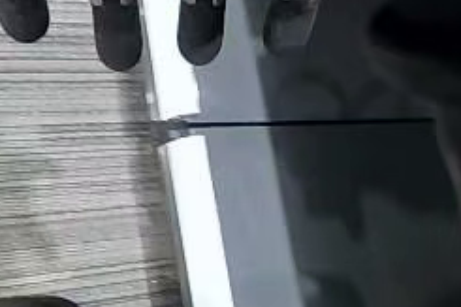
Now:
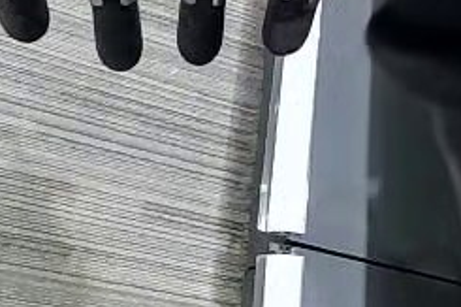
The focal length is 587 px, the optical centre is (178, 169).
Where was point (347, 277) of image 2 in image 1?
[252, 145]
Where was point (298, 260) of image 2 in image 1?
[199, 141]
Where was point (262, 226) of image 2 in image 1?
[156, 116]
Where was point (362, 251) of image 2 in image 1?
[262, 115]
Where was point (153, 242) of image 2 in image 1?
[61, 163]
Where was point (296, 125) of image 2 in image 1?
[165, 1]
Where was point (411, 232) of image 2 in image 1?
[308, 83]
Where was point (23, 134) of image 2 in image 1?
out of view
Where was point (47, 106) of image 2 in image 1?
out of view
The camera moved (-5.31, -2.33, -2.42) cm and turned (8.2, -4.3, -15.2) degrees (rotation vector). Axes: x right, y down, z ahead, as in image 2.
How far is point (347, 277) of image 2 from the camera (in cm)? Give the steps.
Match in image 1: (252, 145)
Lens distortion: small
Without the rotation = (252, 145) rotated by (-8.2, 4.3, 15.2) degrees = (290, 255)
Parallax in x = 290 − 347 = -57 px
Pixels from centre = 290 − 178 = 112 px
Depth = (focal length × move right − pixels from centre × move ahead) / parallax = (587 × (-5.31) − 112 × (-2.42)) / (-57) = (-3116.97 − (-271.04)) / (-57) = -2845.93 / (-57) = 49.9 cm
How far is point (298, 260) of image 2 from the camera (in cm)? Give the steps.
Match in image 1: (199, 141)
Lens distortion: small
Without the rotation = (199, 141) rotated by (-8.2, 4.3, 15.2) degrees = (239, 237)
Parallax in x = 239 − 298 = -59 px
Pixels from centre = 239 − 178 = 61 px
Depth = (focal length × move right − pixels from centre × move ahead) / parallax = (587 × (-5.31) − 61 × (-2.42)) / (-59) = (-3116.97 − (-147.62)) / (-59) = -2969.35 / (-59) = 50.3 cm
